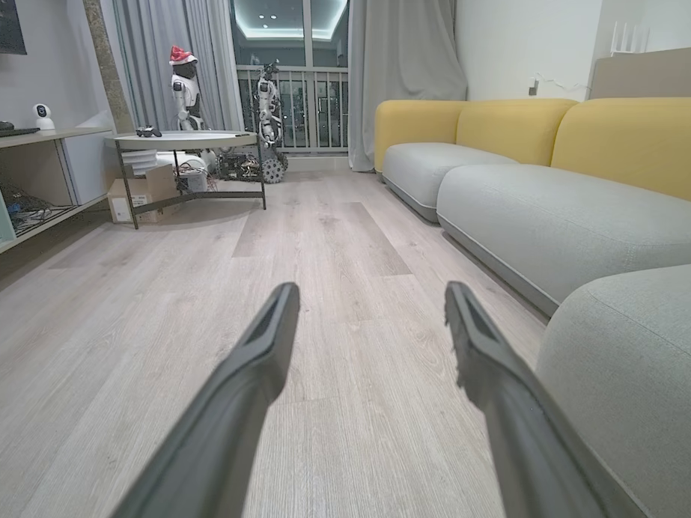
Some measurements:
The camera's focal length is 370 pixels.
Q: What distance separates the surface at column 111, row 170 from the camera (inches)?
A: about 79.4 in
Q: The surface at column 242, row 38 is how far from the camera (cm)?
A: about 355.9 cm
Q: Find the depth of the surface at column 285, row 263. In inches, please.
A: about 60.5 in
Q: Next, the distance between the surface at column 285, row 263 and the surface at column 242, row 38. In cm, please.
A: about 306.2 cm
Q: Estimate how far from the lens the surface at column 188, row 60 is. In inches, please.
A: about 116.2 in
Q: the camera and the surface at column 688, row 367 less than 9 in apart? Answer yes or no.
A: no
